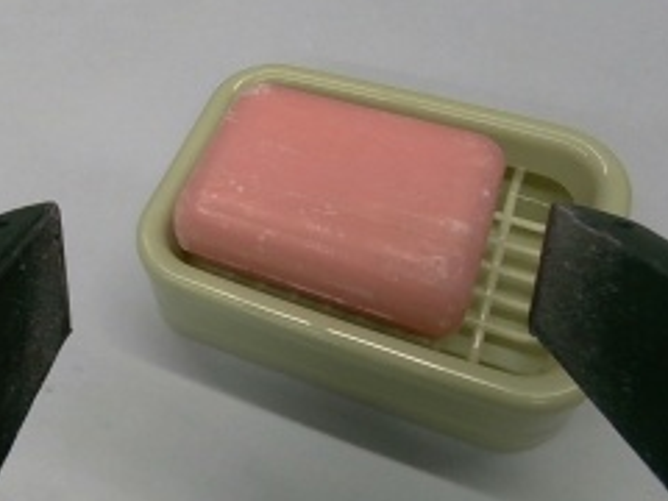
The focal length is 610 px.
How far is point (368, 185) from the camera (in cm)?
15.1
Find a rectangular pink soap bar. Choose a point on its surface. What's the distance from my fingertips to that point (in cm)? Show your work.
Where the fingertips would meet: pixel (297, 249), depth ≈ 11.2 cm
Rectangular pink soap bar: pixel (338, 199), depth ≈ 15.0 cm
Ahead = object depth - fingertip depth = 15.0 - 11.2 = 3.8 cm
Right of the fingertips ≈ 1.3 cm
Down from the fingertips ≈ -1.0 cm
Total distance = sqrt(ahead^2 + right^2 + down^2) = sqrt(3.8^2 + 1.3^2 + (-1.0)^2) = 4.1 cm
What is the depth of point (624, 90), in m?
0.216
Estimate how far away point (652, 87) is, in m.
0.215
